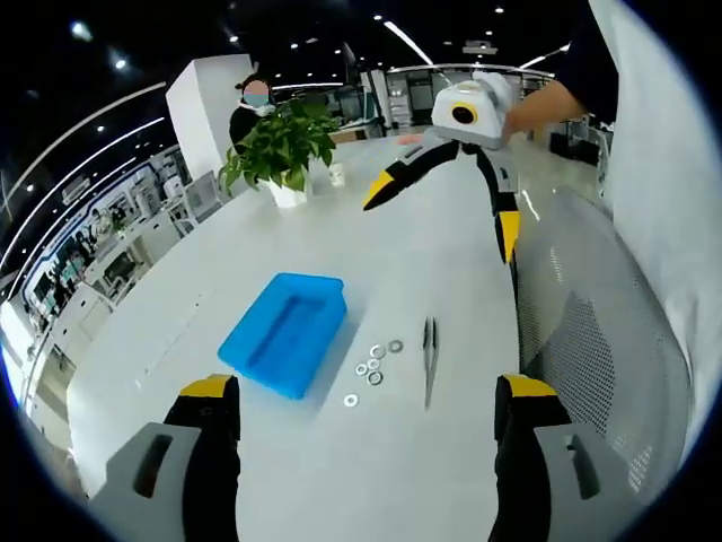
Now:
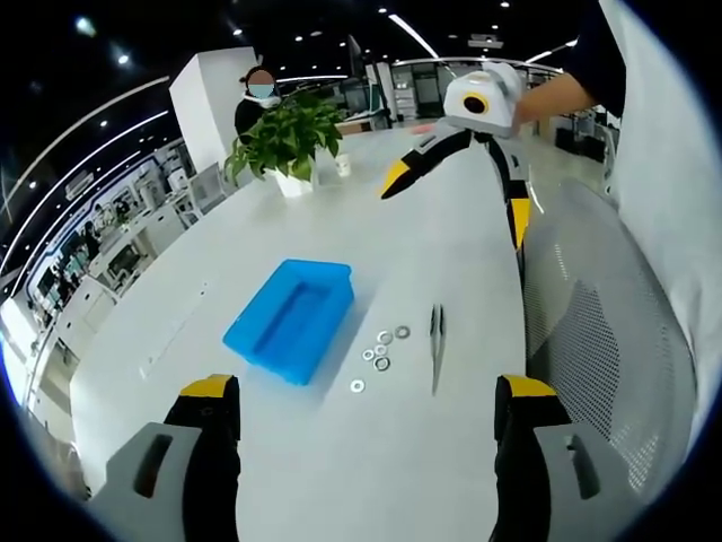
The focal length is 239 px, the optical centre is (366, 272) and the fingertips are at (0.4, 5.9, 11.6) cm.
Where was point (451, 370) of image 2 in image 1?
[444, 383]
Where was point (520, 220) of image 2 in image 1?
[509, 233]
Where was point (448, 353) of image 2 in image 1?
[441, 367]
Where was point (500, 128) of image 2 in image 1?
[488, 139]
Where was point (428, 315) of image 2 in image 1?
[420, 328]
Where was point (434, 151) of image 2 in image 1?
[420, 162]
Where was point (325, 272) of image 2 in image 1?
[318, 286]
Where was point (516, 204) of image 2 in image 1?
[504, 217]
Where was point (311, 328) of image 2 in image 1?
[304, 343]
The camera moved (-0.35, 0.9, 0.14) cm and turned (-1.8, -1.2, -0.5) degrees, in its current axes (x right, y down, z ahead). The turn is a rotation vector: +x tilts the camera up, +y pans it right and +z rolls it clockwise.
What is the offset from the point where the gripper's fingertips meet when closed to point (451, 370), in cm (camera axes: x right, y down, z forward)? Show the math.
Match in image 1: (444, 383)
Lens distortion: too large to triangulate
Estimated depth ≈ 23.7 cm
Right of the camera ≈ 9.4 cm
Down from the camera ≈ 10.9 cm
Offset = (right, down, depth) - fingertips = (9.4, 10.9, 23.7) - (0.4, 5.9, 11.6) = (9.0, 5.0, 12.1) cm
Would closing now pinch that exact spot? no
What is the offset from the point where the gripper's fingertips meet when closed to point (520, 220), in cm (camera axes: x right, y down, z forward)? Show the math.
Match in image 1: (509, 233)
Lens distortion: too large to triangulate
Estimated depth ≈ 18.8 cm
Right of the camera ≈ 14.6 cm
Down from the camera ≈ -4.9 cm
Offset = (right, down, depth) - fingertips = (14.6, -4.9, 18.8) - (0.4, 5.9, 11.6) = (14.2, -10.8, 7.2) cm
Would closing now pinch that exact spot? no
